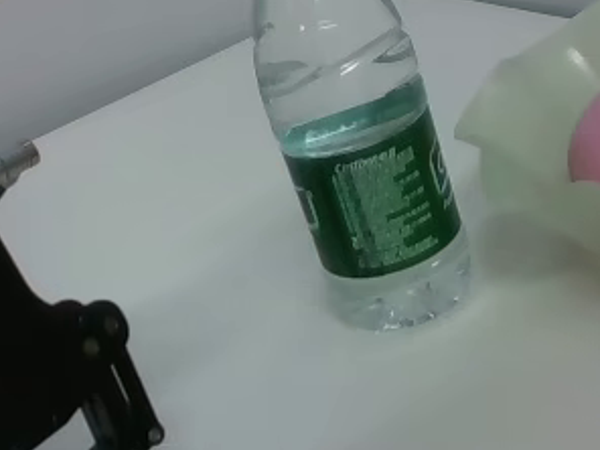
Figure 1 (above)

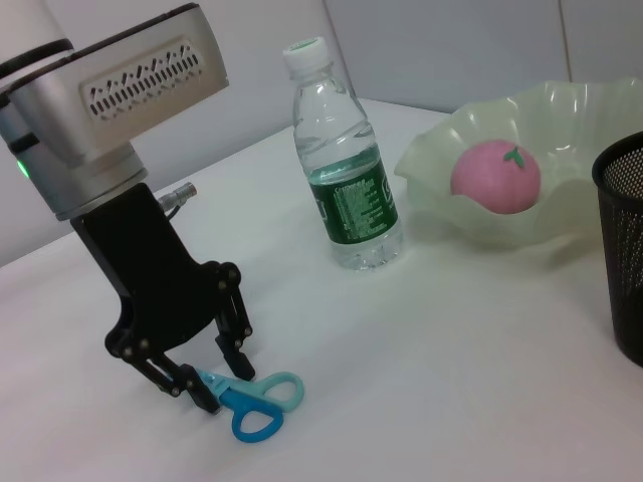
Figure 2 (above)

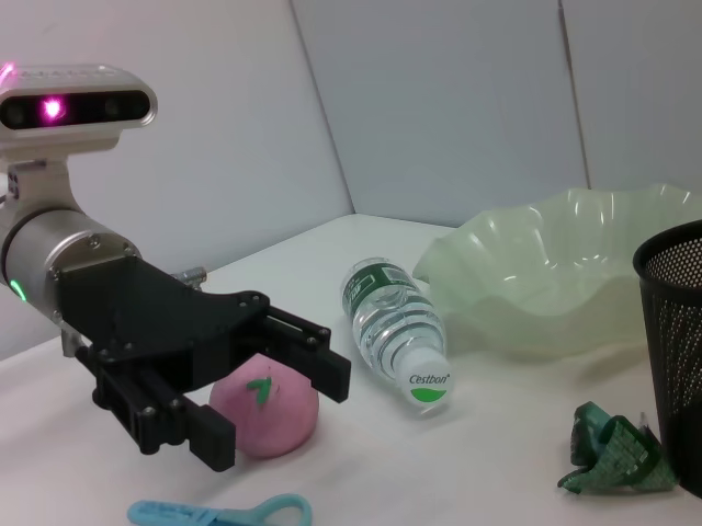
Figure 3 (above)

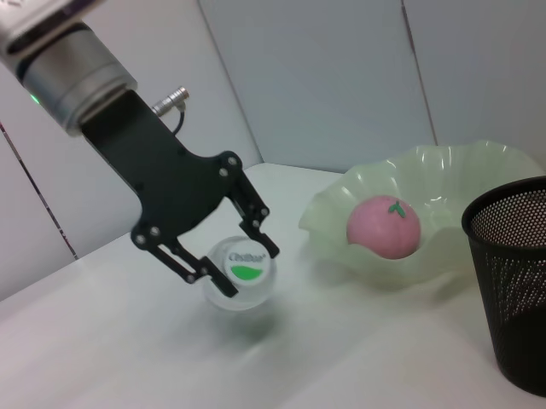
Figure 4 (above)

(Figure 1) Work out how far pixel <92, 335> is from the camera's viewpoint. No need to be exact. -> The distance between the lens and pixel <92, 335> is 37 cm.
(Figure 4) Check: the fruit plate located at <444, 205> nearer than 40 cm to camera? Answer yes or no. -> No
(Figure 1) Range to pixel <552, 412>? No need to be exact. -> Looking through the camera, pixel <552, 412> is about 41 cm away.
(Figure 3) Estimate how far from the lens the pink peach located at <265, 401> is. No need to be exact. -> The camera sees the pink peach located at <265, 401> at a depth of 40 cm.
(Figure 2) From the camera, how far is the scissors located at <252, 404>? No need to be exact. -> The scissors located at <252, 404> lie at roughly 39 cm from the camera.
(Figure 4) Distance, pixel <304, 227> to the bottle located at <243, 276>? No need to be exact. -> The Euclidean distance from pixel <304, 227> to the bottle located at <243, 276> measures 12 cm.
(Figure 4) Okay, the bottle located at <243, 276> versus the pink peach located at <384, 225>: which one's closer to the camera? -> Between the bottle located at <243, 276> and the pink peach located at <384, 225>, the one that comes first in depth is the bottle.
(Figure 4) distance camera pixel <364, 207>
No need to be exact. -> Pixel <364, 207> sits 47 cm from the camera.
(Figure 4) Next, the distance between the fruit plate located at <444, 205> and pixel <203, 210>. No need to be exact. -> In the real scene, the fruit plate located at <444, 205> and pixel <203, 210> are separated by 30 cm, point to point.
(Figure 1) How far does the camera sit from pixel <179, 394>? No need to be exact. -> Pixel <179, 394> sits 50 cm from the camera.
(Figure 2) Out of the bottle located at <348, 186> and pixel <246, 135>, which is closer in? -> Between the bottle located at <348, 186> and pixel <246, 135>, the lens is nearest to the bottle located at <348, 186>.
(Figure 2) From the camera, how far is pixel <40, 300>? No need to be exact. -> The camera's distance to pixel <40, 300> comes out to 64 cm.
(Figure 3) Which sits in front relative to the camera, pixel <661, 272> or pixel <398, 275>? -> Between pixel <661, 272> and pixel <398, 275>, the lens is nearest to pixel <661, 272>.
